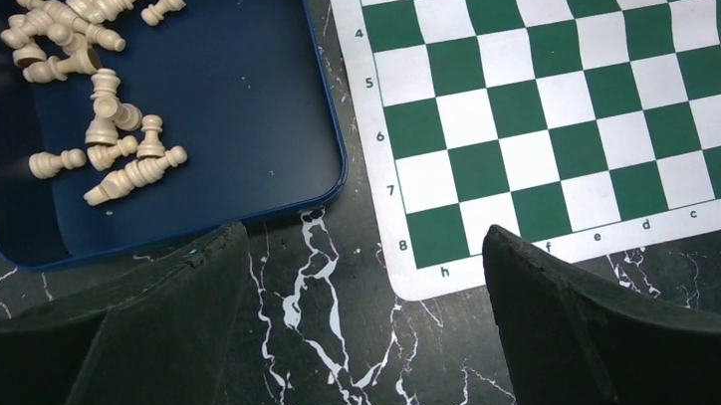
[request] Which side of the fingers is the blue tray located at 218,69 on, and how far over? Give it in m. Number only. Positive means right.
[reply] -0.099
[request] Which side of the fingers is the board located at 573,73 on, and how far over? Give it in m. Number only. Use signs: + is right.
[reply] 0.147
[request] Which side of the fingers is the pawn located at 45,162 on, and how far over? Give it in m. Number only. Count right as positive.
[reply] -0.195
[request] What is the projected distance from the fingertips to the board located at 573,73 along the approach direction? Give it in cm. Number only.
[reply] 17.4
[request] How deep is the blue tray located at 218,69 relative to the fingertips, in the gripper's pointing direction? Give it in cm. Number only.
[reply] 15.9
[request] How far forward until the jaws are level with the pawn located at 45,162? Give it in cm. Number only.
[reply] 9.2
